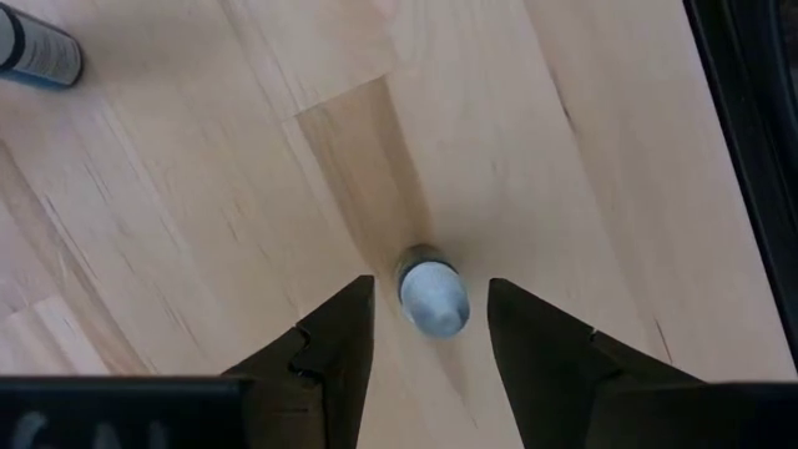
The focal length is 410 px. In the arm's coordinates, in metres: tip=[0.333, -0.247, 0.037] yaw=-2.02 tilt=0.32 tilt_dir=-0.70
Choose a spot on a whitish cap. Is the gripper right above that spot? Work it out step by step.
Whitish cap: pixel (434, 293)
Going straight down, the gripper lands at: (439, 298)
Gap right in the picture ~ -0.003 m
Gap up in the picture ~ 0.004 m
Picture right, in the arm's axes = (cos(yaw), sin(yaw)) = (cos(-2.02), sin(-2.02)) = (-0.434, -0.901)
Picture up, in the arm's axes = (-sin(yaw), cos(yaw)) = (0.901, -0.434)
Move = gap right * picture right + gap up * picture up = -0.003 * (-0.434, -0.901) + 0.004 * (0.901, -0.434) = (0.005, 0.001) m
Target = tip + move = (0.333, -0.247) + (0.005, 0.001) = (0.338, -0.246) m
Distance to move = sqrt(0.005**2 + 0.001**2) = 0.005 m
Lined up (within 0.02 m)? 0.005 < 0.02, so yes
